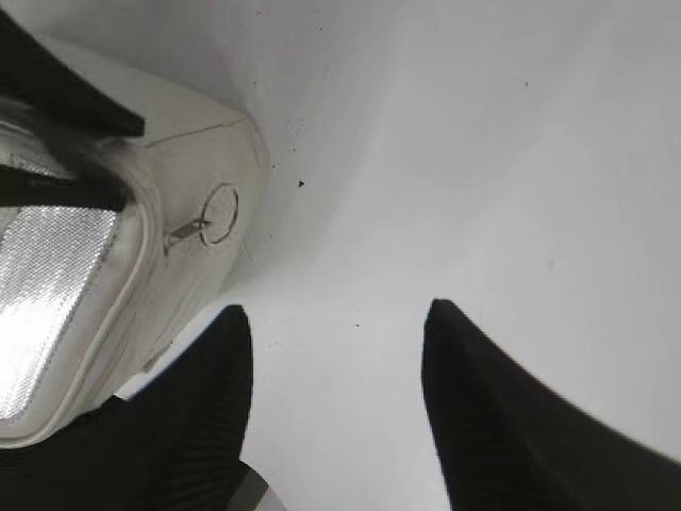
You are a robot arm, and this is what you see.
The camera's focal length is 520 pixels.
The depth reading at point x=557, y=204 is 26.1 cm.
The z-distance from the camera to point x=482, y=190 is 26.8 cm.
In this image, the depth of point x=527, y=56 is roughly 24.8 cm.
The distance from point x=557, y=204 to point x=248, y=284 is 18.0 cm.
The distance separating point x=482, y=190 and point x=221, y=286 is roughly 16.6 cm.
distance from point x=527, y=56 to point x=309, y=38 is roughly 10.8 cm
